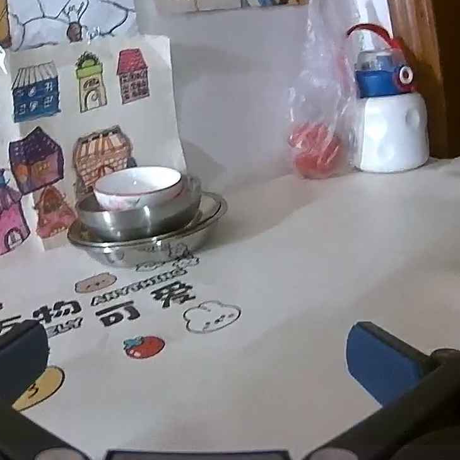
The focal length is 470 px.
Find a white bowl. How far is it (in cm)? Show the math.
Location: (134, 187)
Opposite edges: (95, 196), (182, 177)
Size in the image = √((182 − 95)² + (196 − 177)²) = 89 px
Actual size ≈ 9.1 cm
Distance from the camera = focal length × actual size ÷ size in the image = 470 × 9.1 ÷ 89 = 48.1 cm
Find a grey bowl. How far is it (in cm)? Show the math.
Location: (158, 219)
Opposite edges: (81, 223), (200, 201)
Size in the image = √((200 − 81)² + (223 − 201)²) = 121 px
Actual size ≈ 11.5 cm
Distance from the camera = focal length × actual size ÷ size in the image = 470 × 11.5 ÷ 121 = 44.7 cm
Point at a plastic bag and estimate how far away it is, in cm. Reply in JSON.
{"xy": [323, 96], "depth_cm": 55.5}
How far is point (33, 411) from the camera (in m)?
0.25
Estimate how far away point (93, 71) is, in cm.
51.2
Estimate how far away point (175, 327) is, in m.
0.33
